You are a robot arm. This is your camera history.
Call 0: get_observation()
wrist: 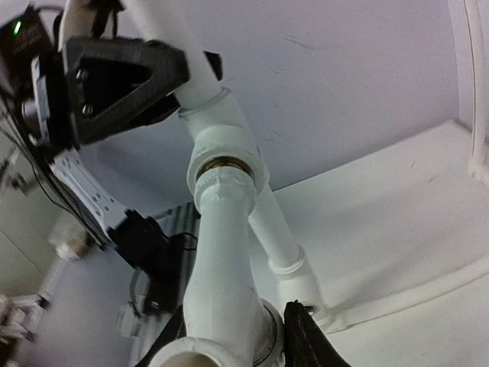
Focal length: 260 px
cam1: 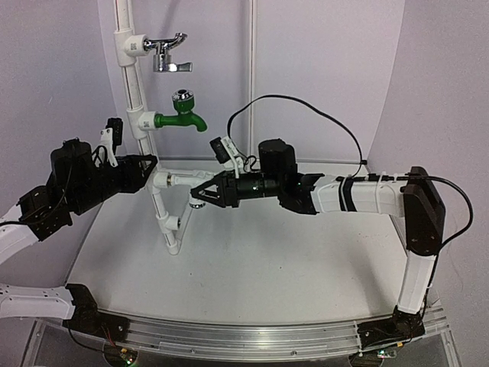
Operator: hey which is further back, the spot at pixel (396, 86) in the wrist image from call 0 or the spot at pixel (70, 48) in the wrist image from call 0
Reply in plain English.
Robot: The farther one is the spot at pixel (396, 86) in the wrist image from call 0.
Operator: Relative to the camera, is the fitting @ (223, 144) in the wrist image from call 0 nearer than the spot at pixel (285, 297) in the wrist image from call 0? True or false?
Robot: true
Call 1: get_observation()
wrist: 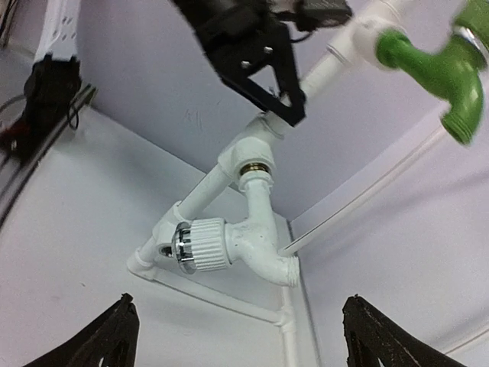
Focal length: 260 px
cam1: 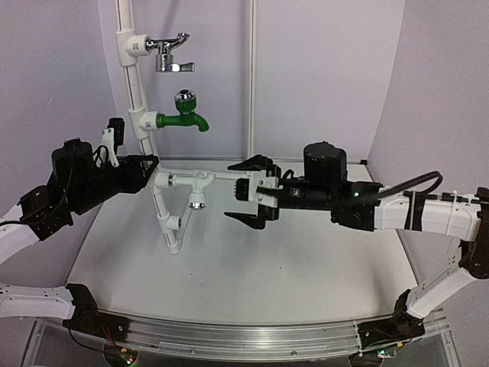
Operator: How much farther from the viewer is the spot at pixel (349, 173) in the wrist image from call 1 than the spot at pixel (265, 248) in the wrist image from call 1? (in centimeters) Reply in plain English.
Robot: The gap is 62.3 cm.
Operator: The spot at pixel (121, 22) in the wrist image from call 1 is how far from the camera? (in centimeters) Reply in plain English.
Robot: 45.9 cm from the camera.
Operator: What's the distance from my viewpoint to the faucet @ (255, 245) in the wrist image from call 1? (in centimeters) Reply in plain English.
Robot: 17.2 cm from the camera.
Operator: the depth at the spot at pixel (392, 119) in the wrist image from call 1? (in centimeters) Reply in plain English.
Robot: The camera is 67.0 cm from the spot at pixel (392, 119) in the wrist image from call 1.
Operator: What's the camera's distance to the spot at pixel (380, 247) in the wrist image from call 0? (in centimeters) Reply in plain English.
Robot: About 37.2 cm.
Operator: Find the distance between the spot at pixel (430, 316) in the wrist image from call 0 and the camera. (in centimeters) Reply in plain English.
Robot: 24.9 cm, roughly.
